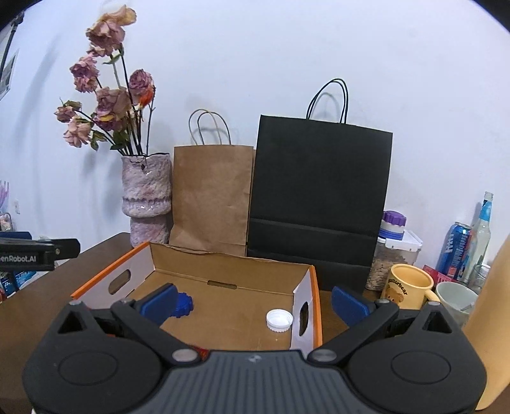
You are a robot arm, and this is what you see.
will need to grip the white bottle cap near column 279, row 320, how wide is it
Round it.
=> ~4 centimeters
